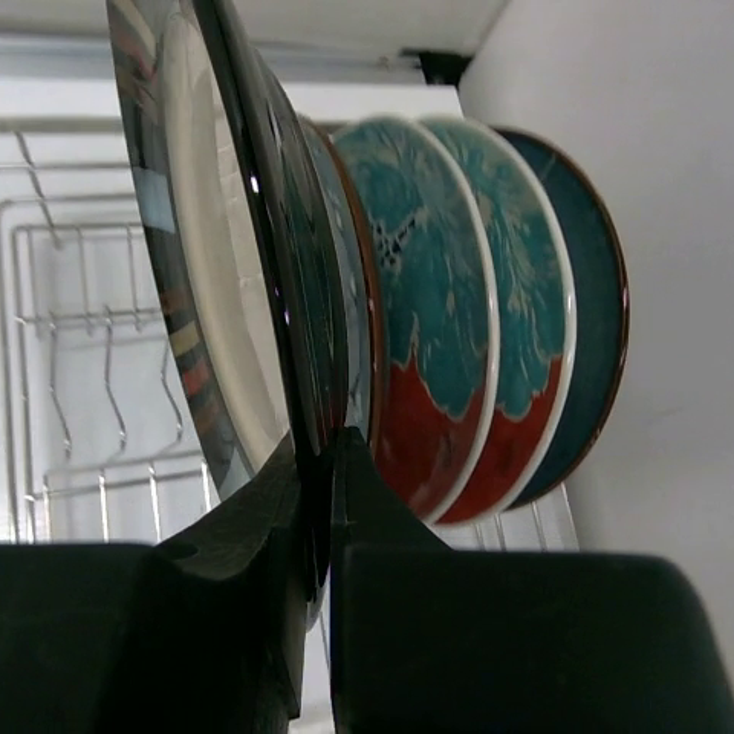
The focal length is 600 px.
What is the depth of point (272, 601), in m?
0.065
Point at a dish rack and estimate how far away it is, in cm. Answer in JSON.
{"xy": [68, 431], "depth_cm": 37.7}
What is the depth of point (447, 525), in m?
0.293
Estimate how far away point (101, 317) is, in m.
0.397
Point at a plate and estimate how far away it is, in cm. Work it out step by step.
Location: (428, 230)
Edges: (402, 120), (452, 501)
Size in the image = √((452 - 402)² + (501 - 120)²) = 384 px
Actual size ≈ 17.6 cm
Depth = focal length × actual size / size in the image = 600 × 17.6 / 384 = 27.5 cm
